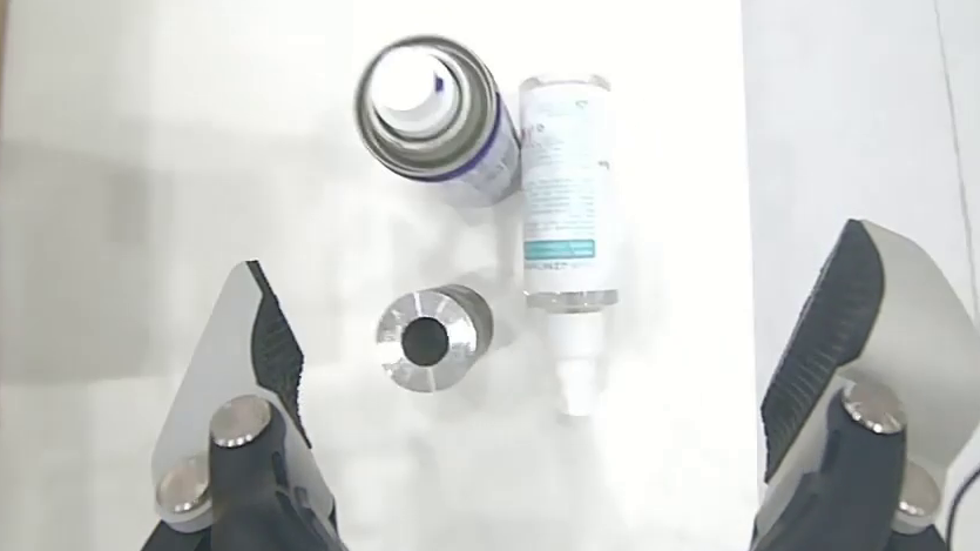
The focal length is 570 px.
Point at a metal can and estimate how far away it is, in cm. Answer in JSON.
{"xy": [428, 107], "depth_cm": 15.8}
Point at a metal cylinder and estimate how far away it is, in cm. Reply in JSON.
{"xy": [433, 335], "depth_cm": 21.6}
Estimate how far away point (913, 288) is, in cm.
8.4
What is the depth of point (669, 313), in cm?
25.8
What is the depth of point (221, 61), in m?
0.272
